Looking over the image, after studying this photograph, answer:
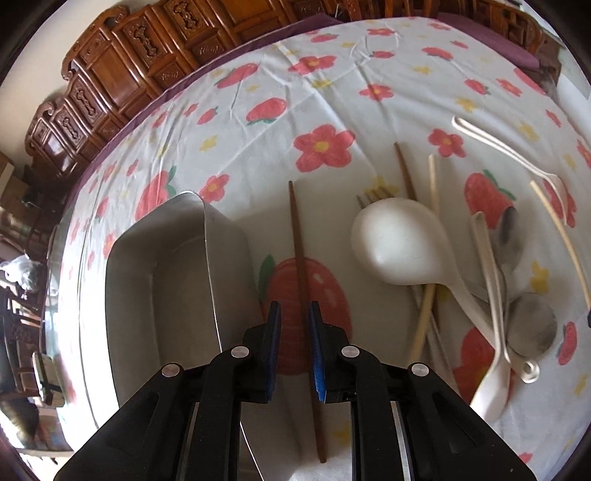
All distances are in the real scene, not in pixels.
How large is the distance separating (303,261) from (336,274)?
24 millimetres

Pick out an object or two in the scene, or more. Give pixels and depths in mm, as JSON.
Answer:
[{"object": "dark brown wooden chopstick", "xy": [300, 259], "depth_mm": 153}, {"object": "rectangular steel tray", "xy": [228, 237], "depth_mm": 141}]

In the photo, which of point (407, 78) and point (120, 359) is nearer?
point (120, 359)

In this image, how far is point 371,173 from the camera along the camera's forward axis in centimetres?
15.6

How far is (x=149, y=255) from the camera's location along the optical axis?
18.0 cm

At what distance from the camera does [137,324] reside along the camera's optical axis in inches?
6.19

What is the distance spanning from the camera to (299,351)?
134 millimetres

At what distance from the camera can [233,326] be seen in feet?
0.357

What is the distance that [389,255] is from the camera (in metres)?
0.108

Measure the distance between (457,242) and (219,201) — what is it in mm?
193

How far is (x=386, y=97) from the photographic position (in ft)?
0.578

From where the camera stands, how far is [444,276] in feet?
0.326

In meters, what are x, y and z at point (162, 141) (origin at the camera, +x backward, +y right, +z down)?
(-0.286, -0.211, -0.176)

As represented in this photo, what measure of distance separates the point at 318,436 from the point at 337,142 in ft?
0.730

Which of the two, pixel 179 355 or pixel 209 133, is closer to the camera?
pixel 179 355

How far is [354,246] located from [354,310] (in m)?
0.038

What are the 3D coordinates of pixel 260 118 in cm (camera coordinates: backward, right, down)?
(-21.8, -3.8, -14.7)

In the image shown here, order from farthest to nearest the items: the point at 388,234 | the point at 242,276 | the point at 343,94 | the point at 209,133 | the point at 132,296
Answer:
the point at 209,133 → the point at 343,94 → the point at 132,296 → the point at 242,276 → the point at 388,234
